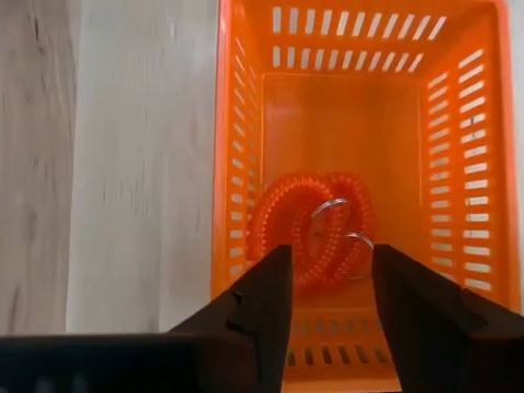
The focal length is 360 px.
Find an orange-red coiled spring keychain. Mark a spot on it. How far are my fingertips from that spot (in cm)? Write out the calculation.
Where the fingertips would meet: at (336, 258), depth ≈ 10.9 cm
Orange-red coiled spring keychain: at (306, 200), depth ≈ 16.3 cm
Forward = object depth − fingertip depth = 16.3 − 10.9 = 5.4 cm
Right of the fingertips ≈ -0.9 cm
Down from the fingertips ≈ -1.7 cm
Straight-line distance = √(forward² + right² + down²) = √(5.4² + (-0.9)² + (-1.7)²) = 5.7 cm
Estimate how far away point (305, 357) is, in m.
0.14
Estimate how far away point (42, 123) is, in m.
0.17
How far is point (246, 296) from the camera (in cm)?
7.2
